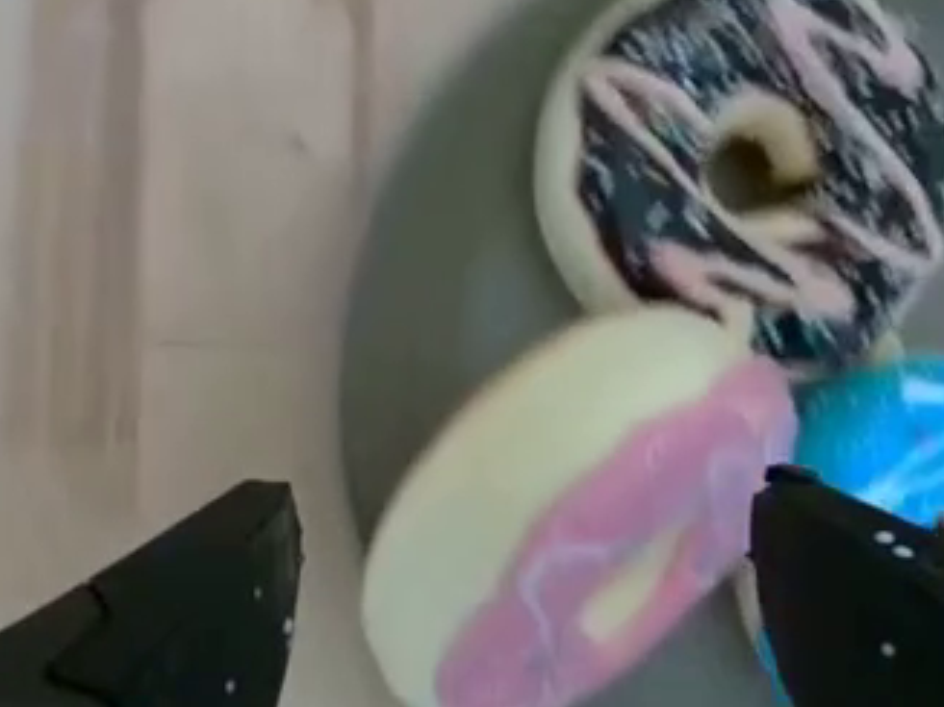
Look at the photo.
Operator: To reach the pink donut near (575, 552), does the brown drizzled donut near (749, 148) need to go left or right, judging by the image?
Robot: left
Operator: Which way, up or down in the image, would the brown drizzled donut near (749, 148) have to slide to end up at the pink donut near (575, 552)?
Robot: down
